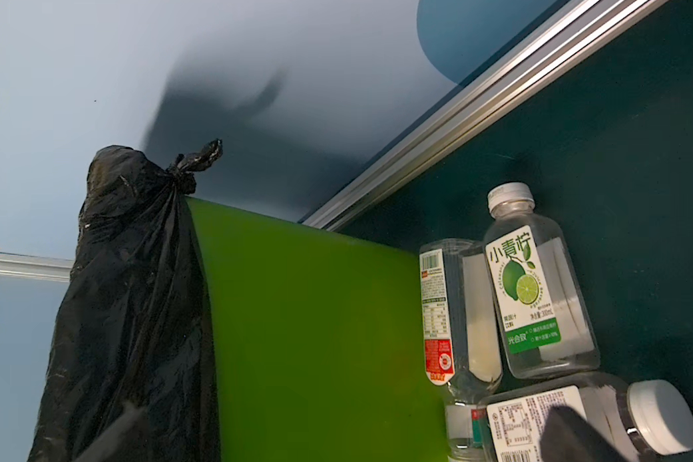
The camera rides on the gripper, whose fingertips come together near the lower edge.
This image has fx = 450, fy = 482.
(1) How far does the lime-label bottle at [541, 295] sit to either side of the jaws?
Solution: Right 17.4 cm.
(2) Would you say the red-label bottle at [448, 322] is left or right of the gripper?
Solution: Right.
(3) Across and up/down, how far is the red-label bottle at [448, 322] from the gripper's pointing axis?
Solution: Right 11.2 cm, down 21.6 cm.
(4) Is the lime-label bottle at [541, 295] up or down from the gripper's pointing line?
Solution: Down.
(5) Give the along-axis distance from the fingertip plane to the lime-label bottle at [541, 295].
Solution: 22.6 cm.
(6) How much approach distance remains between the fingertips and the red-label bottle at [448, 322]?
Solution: 25.7 cm.
